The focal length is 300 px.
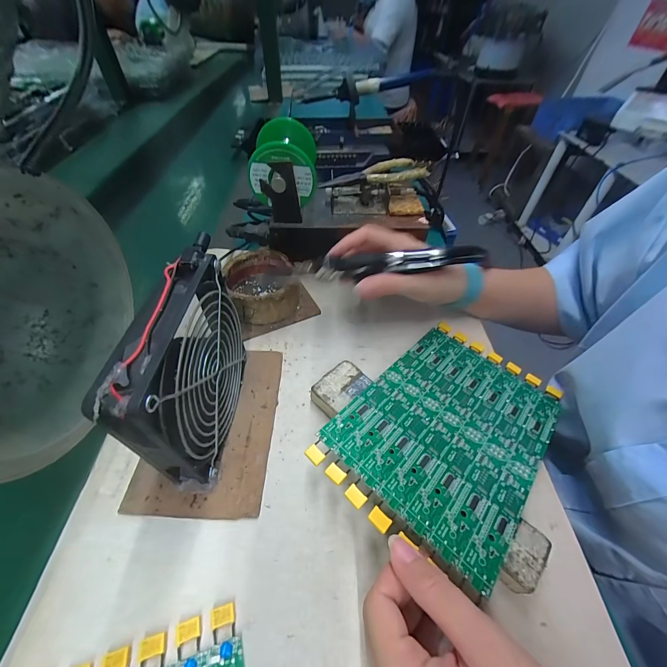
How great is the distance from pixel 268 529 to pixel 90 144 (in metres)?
0.94

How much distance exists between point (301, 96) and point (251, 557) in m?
1.33

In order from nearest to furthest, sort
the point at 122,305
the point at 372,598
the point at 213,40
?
the point at 372,598
the point at 122,305
the point at 213,40

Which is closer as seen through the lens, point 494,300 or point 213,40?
point 494,300

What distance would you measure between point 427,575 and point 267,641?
0.336 ft

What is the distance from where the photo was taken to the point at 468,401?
10.25 inches

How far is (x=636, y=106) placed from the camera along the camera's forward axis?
1.27m

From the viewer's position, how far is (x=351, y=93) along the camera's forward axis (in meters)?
0.41

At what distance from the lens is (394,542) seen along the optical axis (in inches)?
6.75

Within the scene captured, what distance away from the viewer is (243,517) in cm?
21.1

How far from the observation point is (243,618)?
17.9 cm

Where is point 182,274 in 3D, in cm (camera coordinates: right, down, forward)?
(-10.0, -3.9, 20.0)

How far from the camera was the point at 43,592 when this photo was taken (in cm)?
18.4

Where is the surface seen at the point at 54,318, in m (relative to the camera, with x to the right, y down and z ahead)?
(-0.218, -0.012, 0.237)

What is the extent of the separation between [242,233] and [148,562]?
0.31 metres

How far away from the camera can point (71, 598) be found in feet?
0.60

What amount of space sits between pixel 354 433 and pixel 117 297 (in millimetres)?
230

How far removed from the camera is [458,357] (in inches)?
11.69

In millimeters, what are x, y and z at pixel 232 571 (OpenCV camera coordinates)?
(-65, 152, 193)

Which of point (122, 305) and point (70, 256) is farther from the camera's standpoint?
point (122, 305)

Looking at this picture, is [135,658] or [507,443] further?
[507,443]

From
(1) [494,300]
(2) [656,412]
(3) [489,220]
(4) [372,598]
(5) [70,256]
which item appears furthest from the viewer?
(3) [489,220]

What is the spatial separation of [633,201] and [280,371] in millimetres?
351
